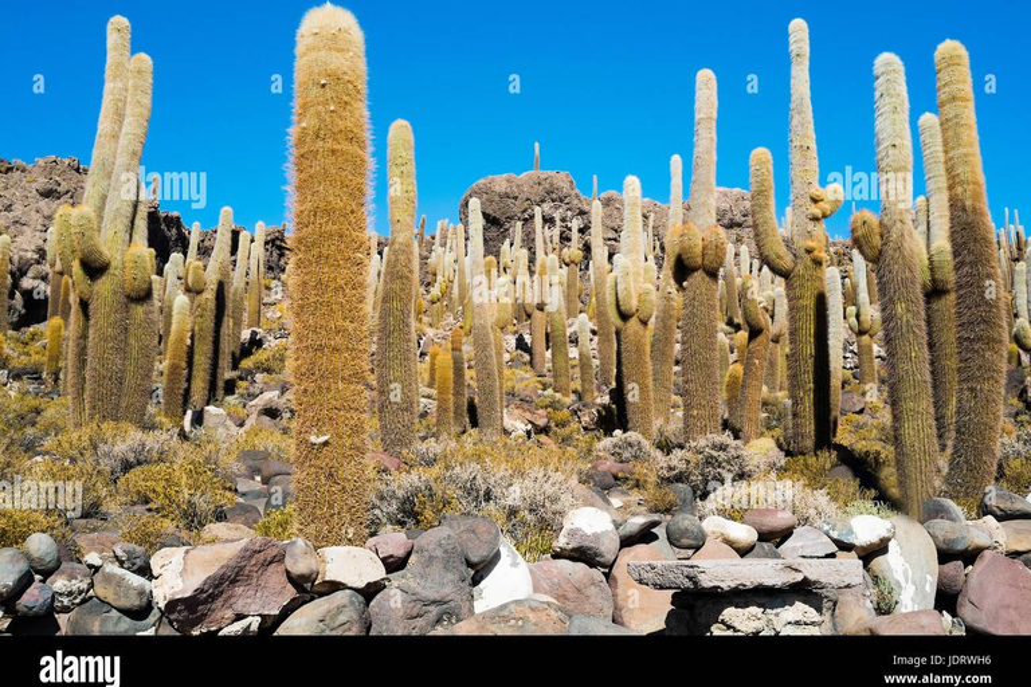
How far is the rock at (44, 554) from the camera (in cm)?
505.9
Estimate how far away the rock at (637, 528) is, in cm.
618.8
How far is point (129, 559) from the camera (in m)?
5.082
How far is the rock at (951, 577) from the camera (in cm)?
617.6
